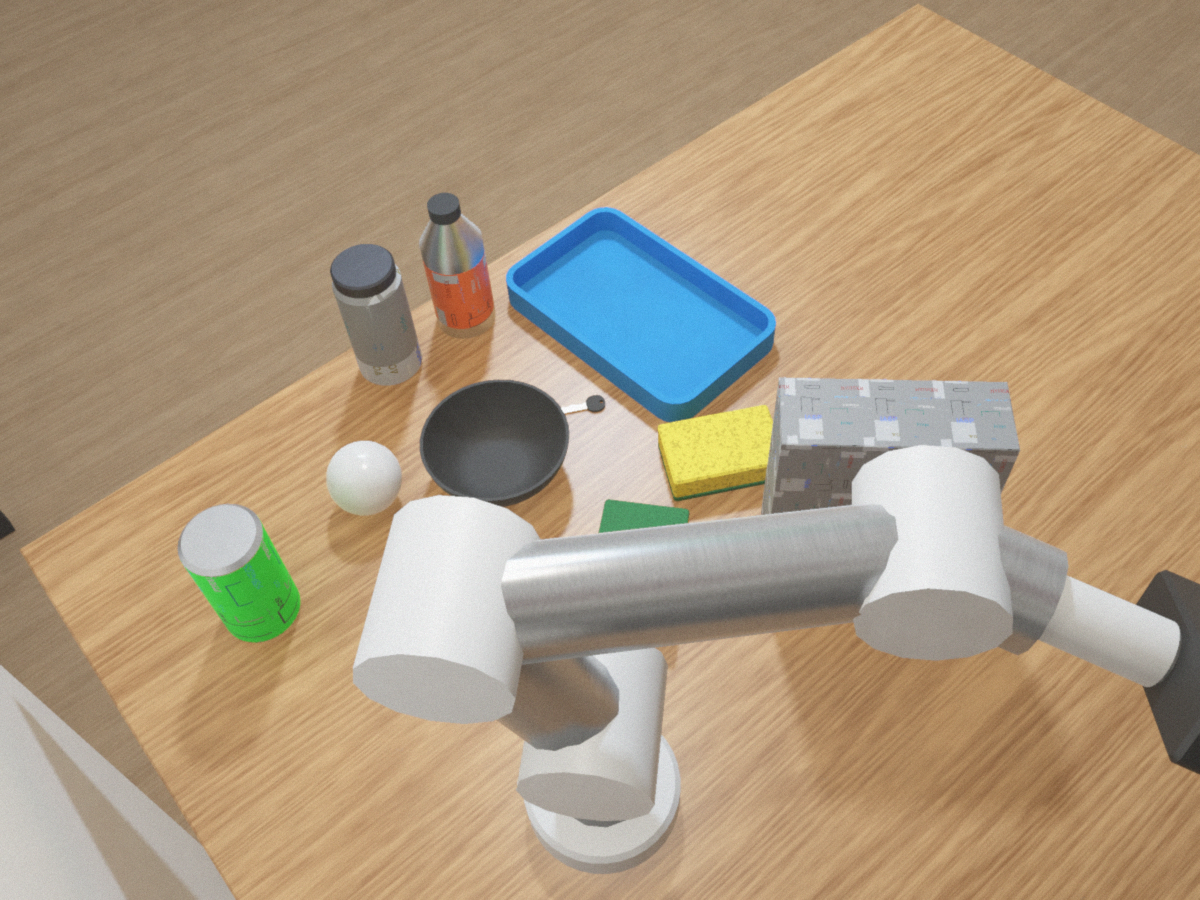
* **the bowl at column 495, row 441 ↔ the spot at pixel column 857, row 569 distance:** 496 mm.
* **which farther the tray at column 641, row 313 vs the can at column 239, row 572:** The tray.
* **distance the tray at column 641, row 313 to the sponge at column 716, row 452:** 209 mm.
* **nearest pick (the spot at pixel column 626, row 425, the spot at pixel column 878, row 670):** The spot at pixel column 878, row 670.
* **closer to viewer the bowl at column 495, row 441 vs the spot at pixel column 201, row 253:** The bowl at column 495, row 441.
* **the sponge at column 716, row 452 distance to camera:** 1009 mm.
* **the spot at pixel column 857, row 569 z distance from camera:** 635 mm.
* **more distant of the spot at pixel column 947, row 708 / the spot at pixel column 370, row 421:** The spot at pixel column 370, row 421.
